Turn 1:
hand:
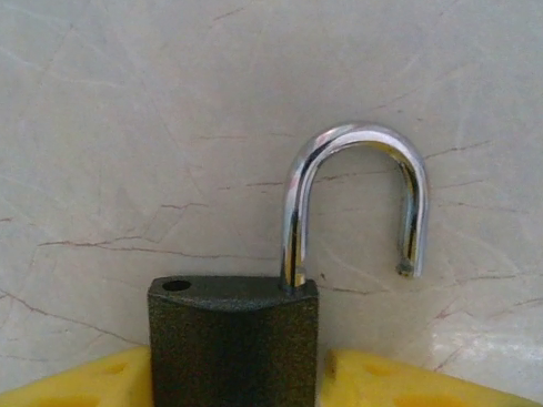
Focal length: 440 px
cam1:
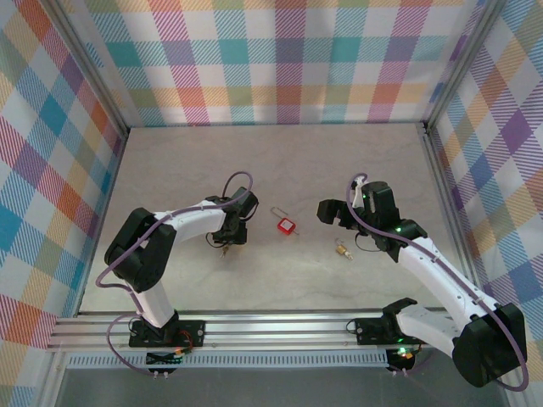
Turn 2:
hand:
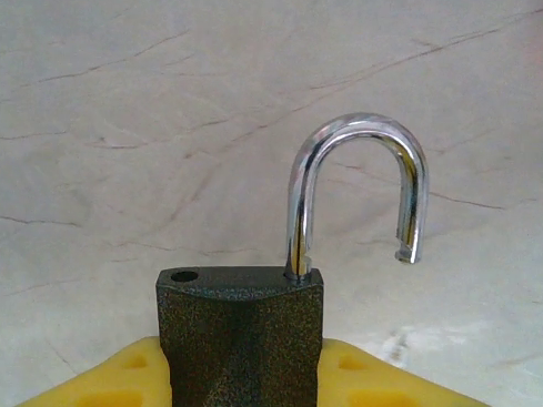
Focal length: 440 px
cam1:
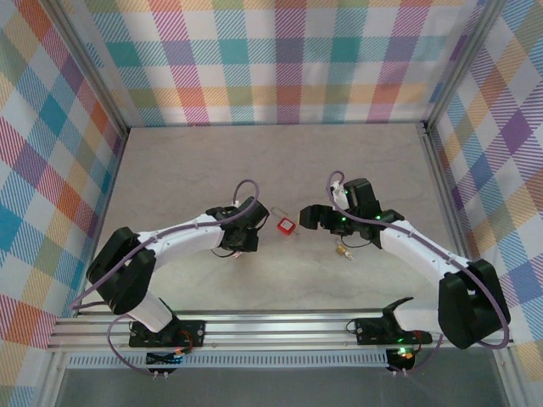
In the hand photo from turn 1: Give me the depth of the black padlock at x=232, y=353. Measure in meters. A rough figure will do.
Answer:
I'd estimate 0.08 m.
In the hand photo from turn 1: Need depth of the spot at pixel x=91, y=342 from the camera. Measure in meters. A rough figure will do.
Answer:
0.09 m, roughly.
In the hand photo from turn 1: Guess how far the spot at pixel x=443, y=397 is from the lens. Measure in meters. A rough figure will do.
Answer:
Somewhere near 0.07 m.
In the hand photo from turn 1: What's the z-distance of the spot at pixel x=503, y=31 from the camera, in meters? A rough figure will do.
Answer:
Estimated at 0.08 m.
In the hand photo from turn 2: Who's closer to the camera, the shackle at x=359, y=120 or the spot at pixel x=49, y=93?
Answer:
The shackle at x=359, y=120 is closest.
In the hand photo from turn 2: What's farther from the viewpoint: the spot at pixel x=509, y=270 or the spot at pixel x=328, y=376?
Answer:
The spot at pixel x=509, y=270, I'd say.
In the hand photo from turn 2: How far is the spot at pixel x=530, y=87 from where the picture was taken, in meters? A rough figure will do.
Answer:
It's roughly 0.13 m from the lens.
